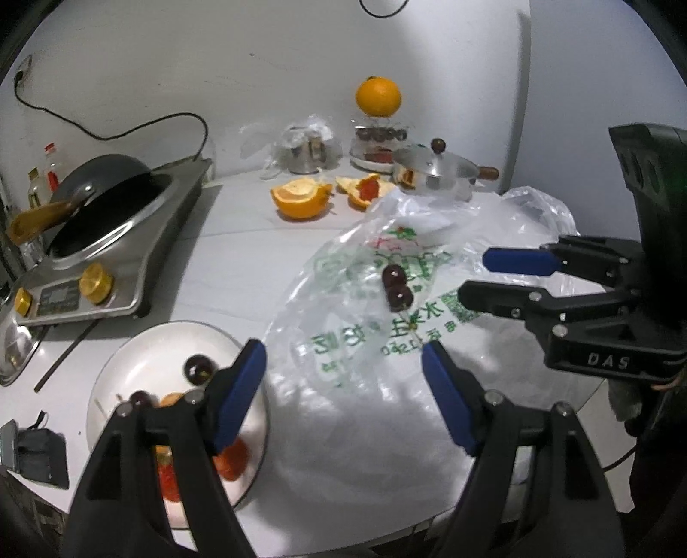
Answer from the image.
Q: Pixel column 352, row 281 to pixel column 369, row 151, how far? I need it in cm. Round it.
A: about 37 cm
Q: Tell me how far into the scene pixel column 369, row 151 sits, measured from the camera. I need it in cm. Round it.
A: about 52 cm
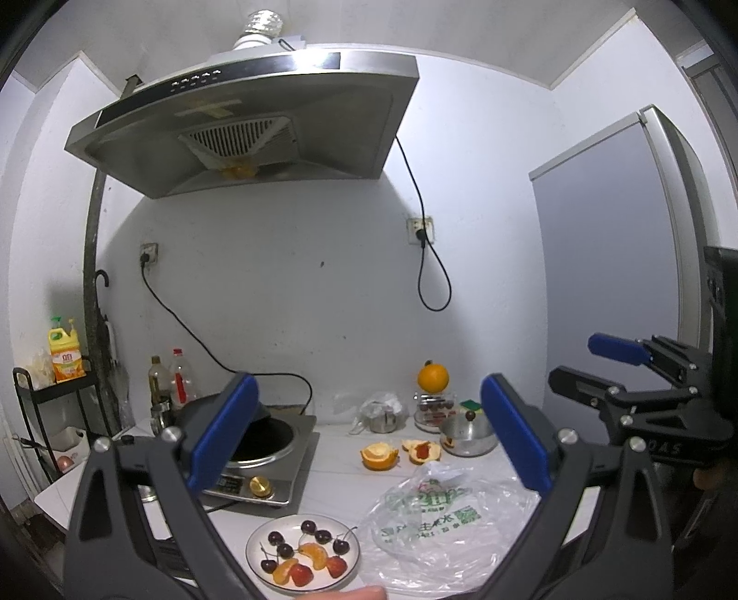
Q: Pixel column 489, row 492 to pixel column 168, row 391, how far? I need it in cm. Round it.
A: about 98 cm
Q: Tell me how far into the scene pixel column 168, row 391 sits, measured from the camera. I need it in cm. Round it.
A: about 75 cm
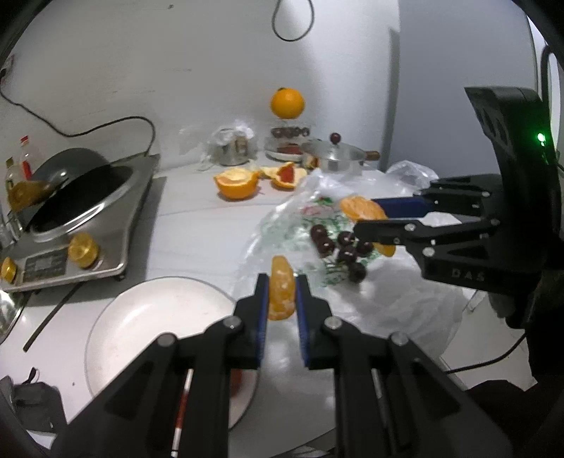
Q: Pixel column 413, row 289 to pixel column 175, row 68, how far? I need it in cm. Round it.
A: about 74 cm
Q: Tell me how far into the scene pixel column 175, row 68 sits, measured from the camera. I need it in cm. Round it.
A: about 43 cm
